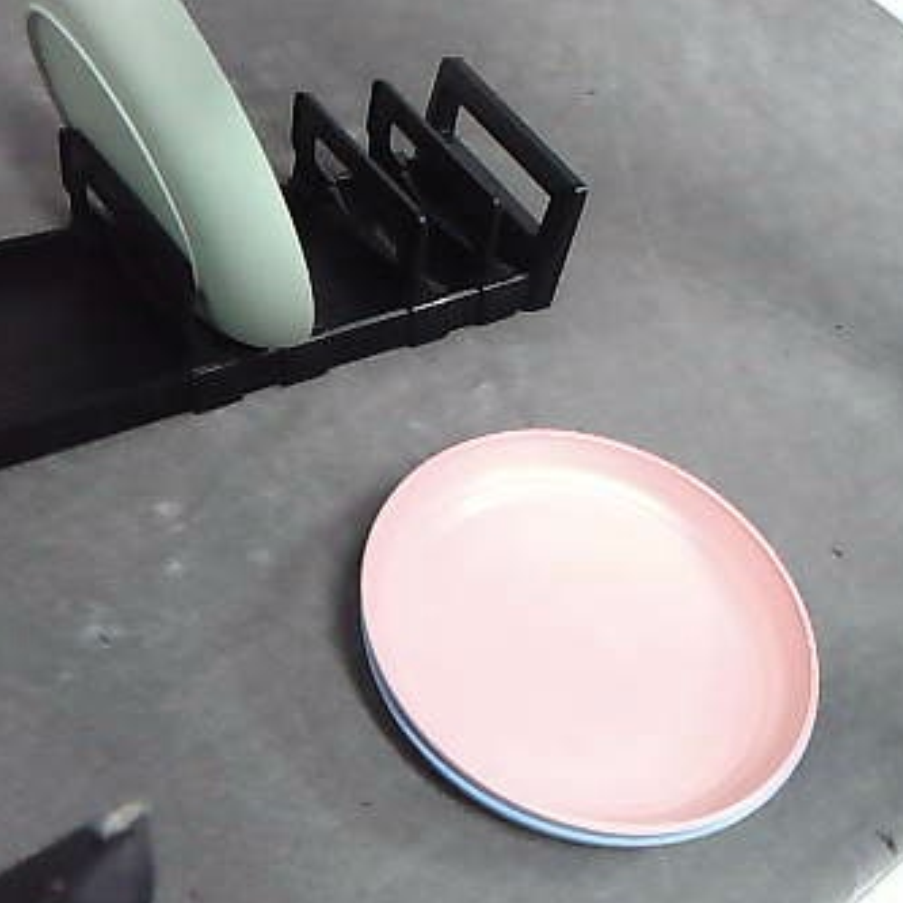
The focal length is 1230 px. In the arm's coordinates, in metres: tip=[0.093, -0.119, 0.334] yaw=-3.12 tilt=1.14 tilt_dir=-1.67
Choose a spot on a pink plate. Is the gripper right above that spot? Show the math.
Pink plate: pixel (581, 625)
Going straight down, the gripper lands: below the picture
Gap right in the picture ≈ 0.065 m
Gap up in the picture ≈ 0.287 m
Picture right, in the arm's axes = (cos(yaw), sin(yaw)) = (cos(-3.12), sin(-3.12)) = (-1.000, -0.022)
Picture up, in the arm's axes = (-sin(yaw), cos(yaw)) = (0.022, -1.000)
Move = gap right · picture right + gap up · picture up = 0.065 · (-1.000, -0.022) + 0.287 · (0.022, -1.000) = (-0.059, -0.288) m
Target = tip + move = (0.093, -0.119) + (-0.059, -0.288) = (0.034, -0.407) m
Distance to move = √((-0.059)² + (-0.288)²) = 0.294 m
Lined up (within 0.02 m)? 0.294 ≥ 0.02, so no
